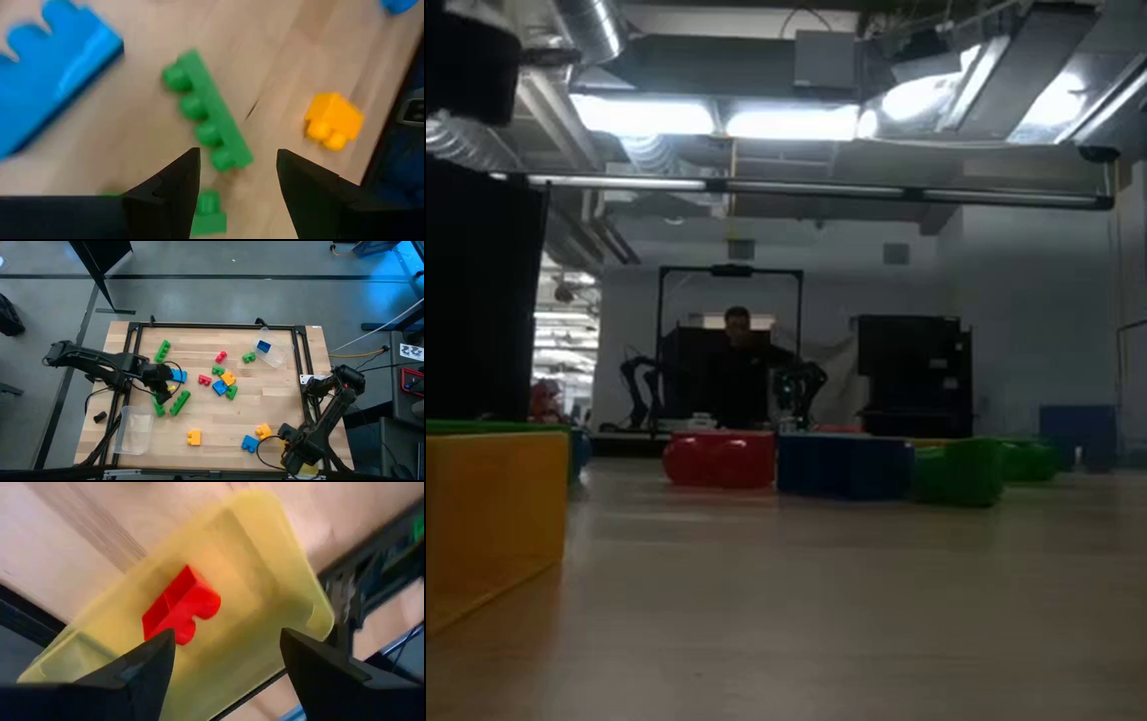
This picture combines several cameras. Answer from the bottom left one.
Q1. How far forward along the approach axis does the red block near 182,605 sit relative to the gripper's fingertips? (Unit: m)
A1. 0.047 m or so.

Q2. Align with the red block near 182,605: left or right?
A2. I'm going with left.

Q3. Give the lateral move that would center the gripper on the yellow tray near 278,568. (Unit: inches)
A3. 1.8 in to the right, more or less.

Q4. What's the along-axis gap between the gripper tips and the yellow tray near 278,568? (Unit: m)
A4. Estimated 0.086 m.

